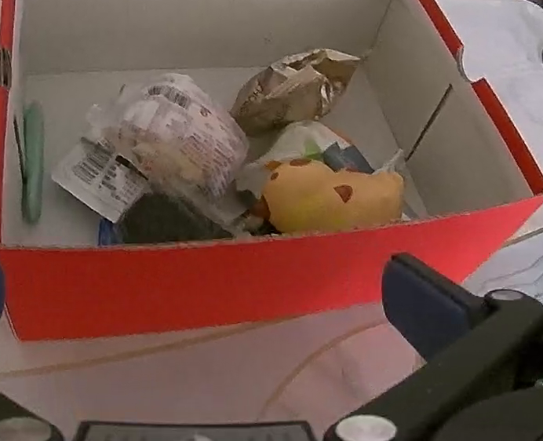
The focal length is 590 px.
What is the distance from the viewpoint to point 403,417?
0.233ft

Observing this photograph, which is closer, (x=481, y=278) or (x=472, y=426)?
(x=472, y=426)

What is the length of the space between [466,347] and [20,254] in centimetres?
18.3

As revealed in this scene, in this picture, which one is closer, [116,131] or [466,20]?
[116,131]

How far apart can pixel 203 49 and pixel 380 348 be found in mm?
252

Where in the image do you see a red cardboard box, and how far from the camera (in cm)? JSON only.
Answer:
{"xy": [263, 278], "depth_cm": 28.7}

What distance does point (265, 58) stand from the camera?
45.1 centimetres

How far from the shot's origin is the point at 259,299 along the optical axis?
0.31 meters

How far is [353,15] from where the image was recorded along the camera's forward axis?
43.4 centimetres

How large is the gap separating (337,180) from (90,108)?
0.20 m

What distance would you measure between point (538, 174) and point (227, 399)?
0.703 feet

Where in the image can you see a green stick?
(31,169)

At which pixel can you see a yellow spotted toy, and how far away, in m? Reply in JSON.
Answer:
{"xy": [326, 196], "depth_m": 0.301}

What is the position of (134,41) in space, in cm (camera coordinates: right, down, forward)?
(-10.0, -13.0, 40.6)

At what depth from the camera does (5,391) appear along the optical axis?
11.37 inches

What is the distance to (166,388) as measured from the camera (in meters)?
0.32

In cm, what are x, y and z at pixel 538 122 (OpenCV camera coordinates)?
(26.3, -8.5, 52.6)

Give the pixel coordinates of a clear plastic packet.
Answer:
[176, 137]

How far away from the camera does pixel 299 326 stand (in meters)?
0.36

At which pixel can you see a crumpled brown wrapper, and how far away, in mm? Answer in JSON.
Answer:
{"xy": [298, 86], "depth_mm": 373}

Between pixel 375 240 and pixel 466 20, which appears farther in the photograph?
pixel 466 20

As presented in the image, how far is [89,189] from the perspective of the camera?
342mm
